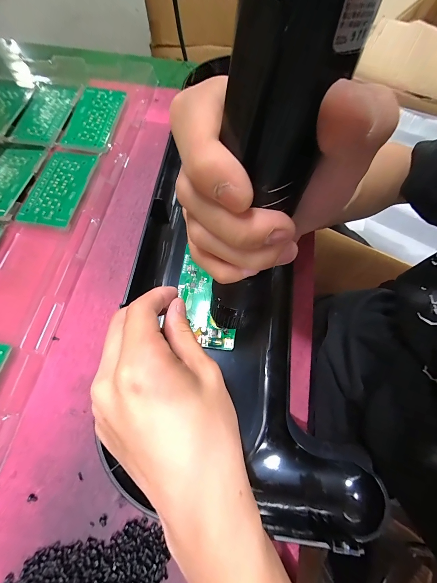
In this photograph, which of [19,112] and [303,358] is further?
[19,112]

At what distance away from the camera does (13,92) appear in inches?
14.60

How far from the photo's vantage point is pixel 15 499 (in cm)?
20.2

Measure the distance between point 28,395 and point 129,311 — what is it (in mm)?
152

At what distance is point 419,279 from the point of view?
32.2 cm

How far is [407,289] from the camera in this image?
339 mm

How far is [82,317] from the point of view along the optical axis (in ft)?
0.843

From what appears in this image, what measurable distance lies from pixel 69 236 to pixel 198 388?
0.236m

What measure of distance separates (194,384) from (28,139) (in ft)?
1.274

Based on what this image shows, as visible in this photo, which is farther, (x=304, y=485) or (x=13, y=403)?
(x=13, y=403)

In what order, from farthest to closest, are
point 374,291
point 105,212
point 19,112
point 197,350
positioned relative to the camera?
point 374,291, point 19,112, point 105,212, point 197,350

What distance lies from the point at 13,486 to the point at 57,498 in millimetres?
37

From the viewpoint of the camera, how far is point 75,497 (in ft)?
0.669

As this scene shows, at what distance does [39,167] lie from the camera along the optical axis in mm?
319

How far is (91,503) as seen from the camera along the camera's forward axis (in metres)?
0.203

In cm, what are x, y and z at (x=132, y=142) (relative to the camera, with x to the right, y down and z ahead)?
(-11.1, -19.2, 34.4)

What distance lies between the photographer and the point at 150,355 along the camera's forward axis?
0.127 m

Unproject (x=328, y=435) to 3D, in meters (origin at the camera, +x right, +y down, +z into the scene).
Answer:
(0.149, 0.195, 0.361)

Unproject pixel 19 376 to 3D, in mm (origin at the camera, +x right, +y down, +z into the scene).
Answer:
(-173, 73, 231)

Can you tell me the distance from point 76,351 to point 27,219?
15.8 centimetres

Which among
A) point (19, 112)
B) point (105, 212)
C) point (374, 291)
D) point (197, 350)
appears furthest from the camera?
point (374, 291)

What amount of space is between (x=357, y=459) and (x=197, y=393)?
14.9cm

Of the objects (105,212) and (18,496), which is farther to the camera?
(105,212)
